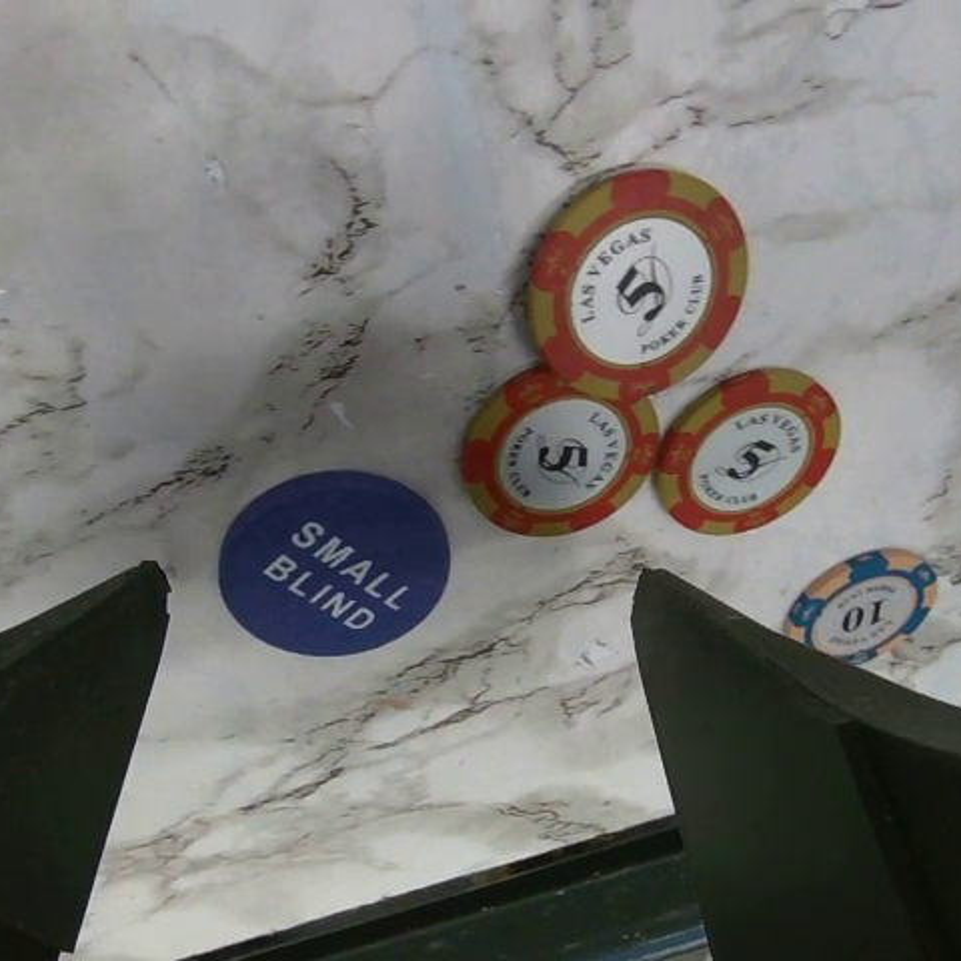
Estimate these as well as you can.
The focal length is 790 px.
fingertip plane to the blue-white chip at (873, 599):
2.4 centimeters
